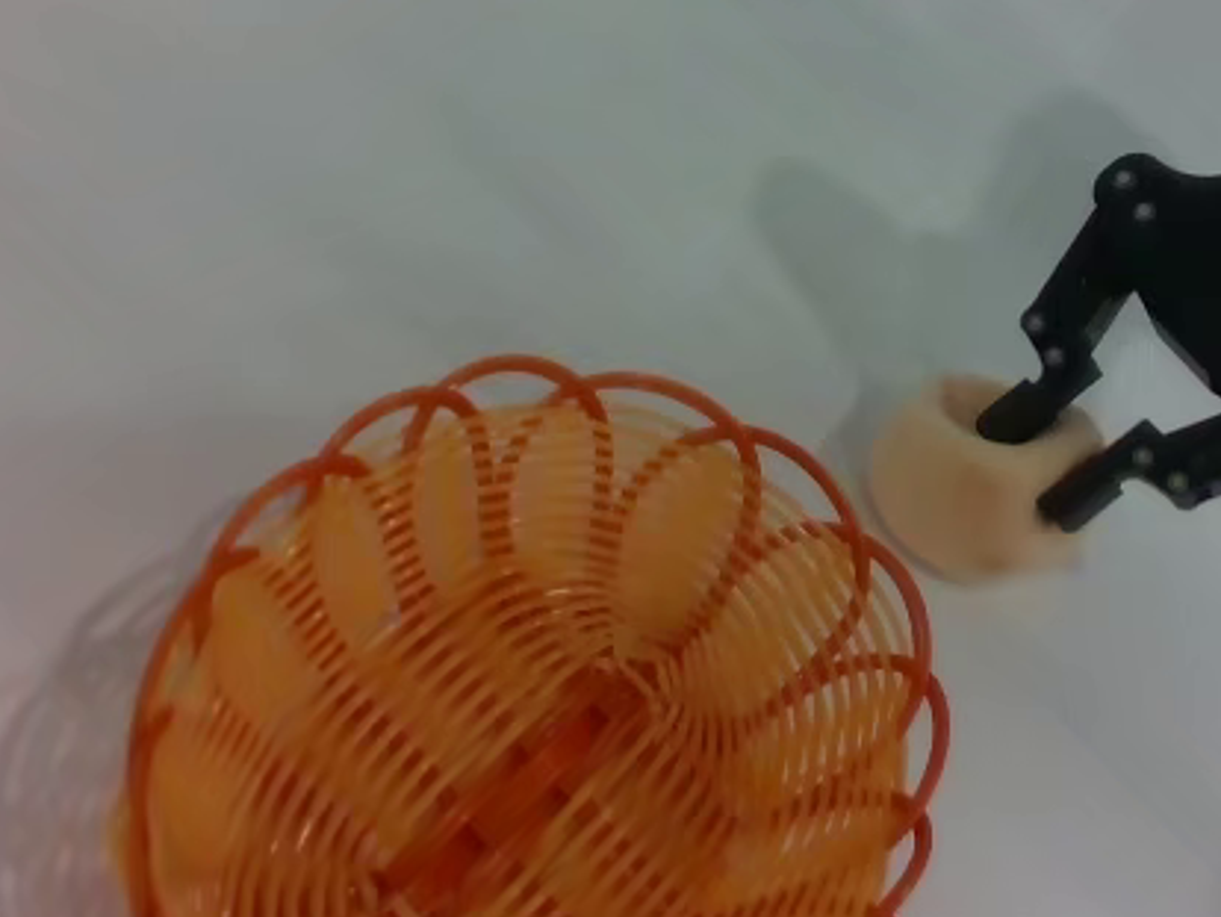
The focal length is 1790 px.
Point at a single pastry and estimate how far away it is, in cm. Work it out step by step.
Location: (980, 479)
Endpoints: (871, 454), (1040, 496)
Size in the image = √((1040 - 871)² + (496 - 454)²) = 174 px
True size ≈ 4.5 cm
Distance from the camera = focal length · true size / size in the image = 1790 · 4.5 / 174 = 46.3 cm
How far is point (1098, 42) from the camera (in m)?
0.715
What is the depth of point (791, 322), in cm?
49.9
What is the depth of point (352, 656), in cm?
33.4
